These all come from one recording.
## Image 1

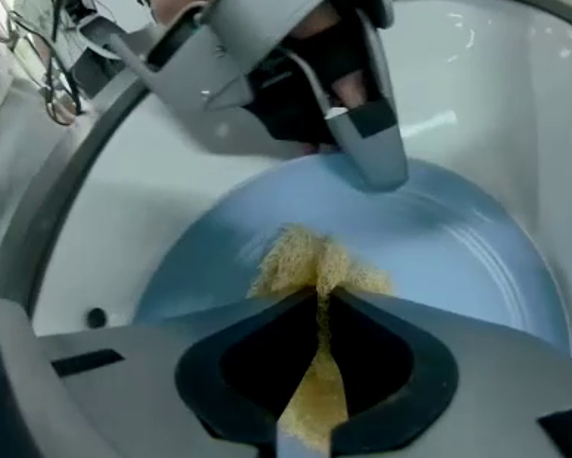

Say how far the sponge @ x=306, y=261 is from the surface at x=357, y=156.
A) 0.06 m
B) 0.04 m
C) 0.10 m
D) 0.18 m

A

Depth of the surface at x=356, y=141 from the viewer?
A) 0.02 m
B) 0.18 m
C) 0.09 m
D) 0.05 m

C

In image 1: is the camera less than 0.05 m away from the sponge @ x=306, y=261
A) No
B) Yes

A

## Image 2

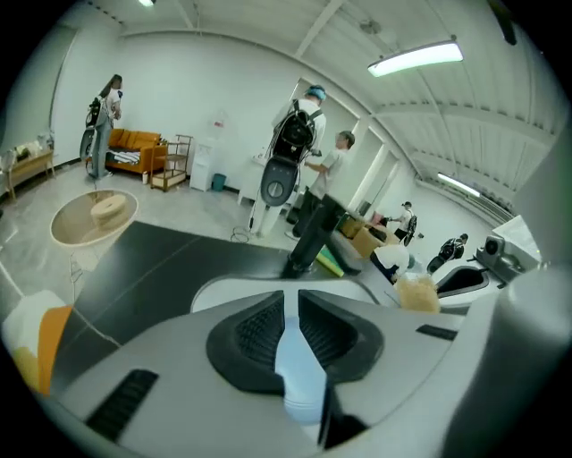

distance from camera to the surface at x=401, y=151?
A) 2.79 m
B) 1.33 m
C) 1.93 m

A

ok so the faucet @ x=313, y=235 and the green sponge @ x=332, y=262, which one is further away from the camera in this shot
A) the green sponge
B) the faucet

A

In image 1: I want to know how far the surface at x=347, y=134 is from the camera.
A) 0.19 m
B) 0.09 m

B

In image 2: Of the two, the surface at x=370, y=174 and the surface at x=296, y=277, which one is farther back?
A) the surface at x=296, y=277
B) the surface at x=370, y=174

B

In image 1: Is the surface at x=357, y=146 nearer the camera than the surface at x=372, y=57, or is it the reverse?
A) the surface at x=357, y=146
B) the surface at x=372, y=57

B

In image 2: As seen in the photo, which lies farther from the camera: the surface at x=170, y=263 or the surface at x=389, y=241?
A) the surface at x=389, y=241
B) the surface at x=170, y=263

A

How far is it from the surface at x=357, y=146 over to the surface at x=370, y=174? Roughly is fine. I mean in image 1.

0.02 m

